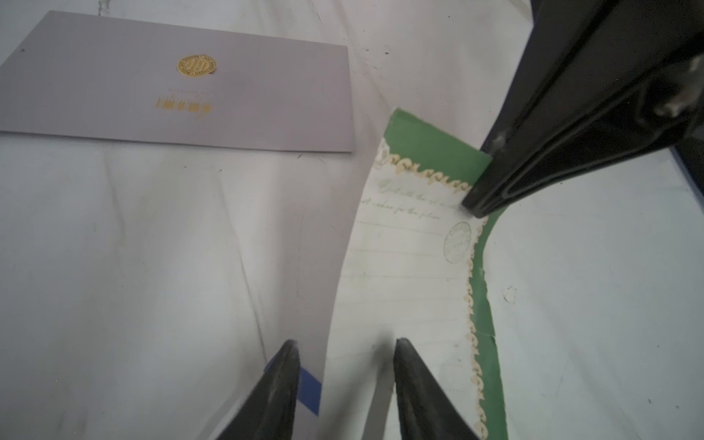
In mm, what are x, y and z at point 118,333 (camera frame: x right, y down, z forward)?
(-99, 48, 106)

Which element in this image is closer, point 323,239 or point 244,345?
point 244,345

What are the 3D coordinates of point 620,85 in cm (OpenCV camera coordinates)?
(7.3, -3.2, 6.6)

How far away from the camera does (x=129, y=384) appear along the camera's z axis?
0.099 metres

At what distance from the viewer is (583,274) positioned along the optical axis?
0.153 meters

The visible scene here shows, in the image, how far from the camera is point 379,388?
0.324 feet

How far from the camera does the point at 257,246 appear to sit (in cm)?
13.0

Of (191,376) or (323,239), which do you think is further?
(323,239)

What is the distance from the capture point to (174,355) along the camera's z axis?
105mm

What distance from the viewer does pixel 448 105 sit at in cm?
20.2

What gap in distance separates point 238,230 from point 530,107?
13.6 centimetres

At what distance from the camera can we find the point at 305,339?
0.378ft

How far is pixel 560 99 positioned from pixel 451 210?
1.87 inches

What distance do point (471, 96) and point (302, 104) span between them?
14.5cm

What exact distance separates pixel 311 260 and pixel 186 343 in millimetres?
64

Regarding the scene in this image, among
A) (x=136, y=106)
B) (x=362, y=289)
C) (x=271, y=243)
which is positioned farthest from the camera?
(x=136, y=106)

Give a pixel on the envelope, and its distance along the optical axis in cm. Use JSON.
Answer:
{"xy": [114, 94], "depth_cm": 15.6}

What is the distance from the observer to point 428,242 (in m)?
0.105
